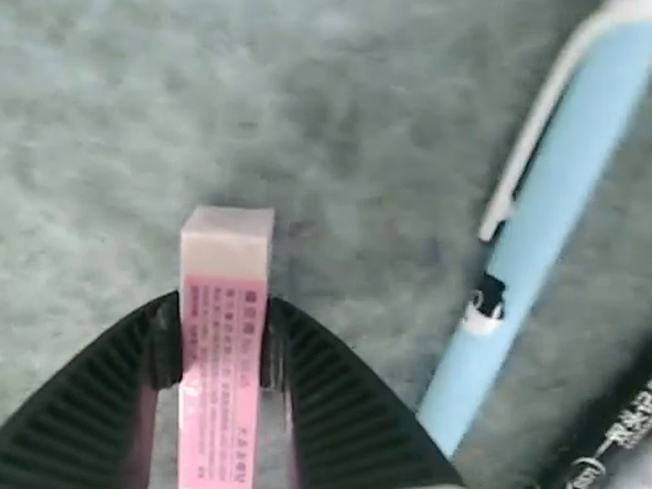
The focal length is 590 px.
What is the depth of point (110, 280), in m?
0.133
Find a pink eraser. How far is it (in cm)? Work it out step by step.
Position in the image: (224, 257)
Endpoints: (183, 349), (259, 355)
Size in pixels = sqrt((259 - 183)**2 + (355 - 349)**2) = 76 px
Physical size ~ 1.5 cm
Distance = focal length * physical size / size in pixels = 590 * 1.5 / 76 = 11.6 cm
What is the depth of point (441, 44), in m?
0.109
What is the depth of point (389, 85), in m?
0.112
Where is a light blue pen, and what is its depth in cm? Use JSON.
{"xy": [564, 208], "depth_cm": 11.2}
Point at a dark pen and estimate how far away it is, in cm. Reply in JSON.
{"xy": [603, 447], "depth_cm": 13.6}
